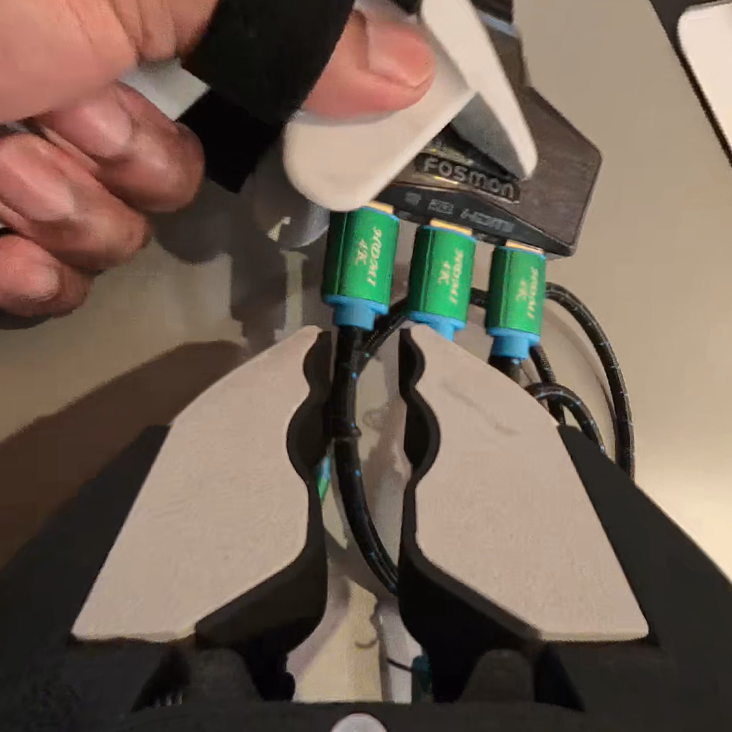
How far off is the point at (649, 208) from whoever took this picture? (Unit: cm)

32.0

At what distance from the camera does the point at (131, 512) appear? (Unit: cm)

7.9

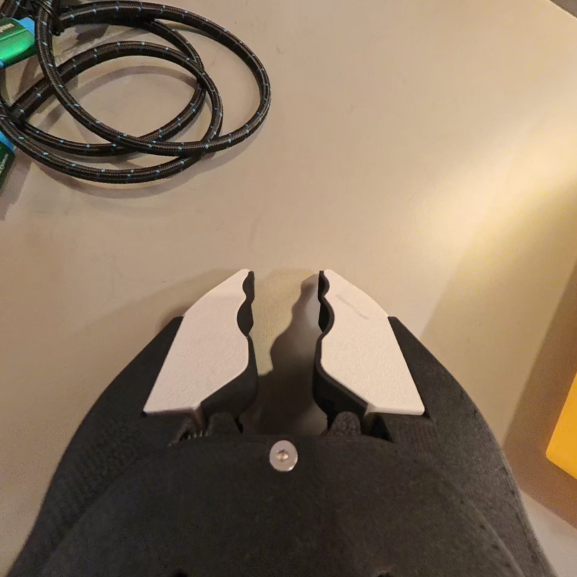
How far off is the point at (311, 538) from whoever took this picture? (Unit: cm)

4.0

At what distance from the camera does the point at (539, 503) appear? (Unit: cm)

13.8

